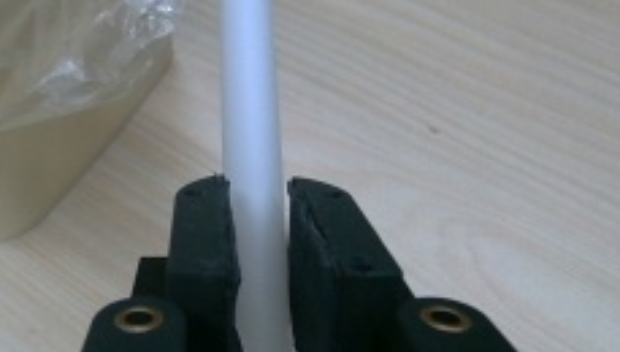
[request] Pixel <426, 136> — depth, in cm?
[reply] 28.5 cm.
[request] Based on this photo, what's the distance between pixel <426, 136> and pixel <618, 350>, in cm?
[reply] 11.3 cm.
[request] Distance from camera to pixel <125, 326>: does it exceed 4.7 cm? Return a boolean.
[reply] True
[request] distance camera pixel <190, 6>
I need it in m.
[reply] 0.309 m.
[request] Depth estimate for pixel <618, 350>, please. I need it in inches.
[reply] 9.8 in.
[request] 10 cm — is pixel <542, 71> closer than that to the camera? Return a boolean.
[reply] False
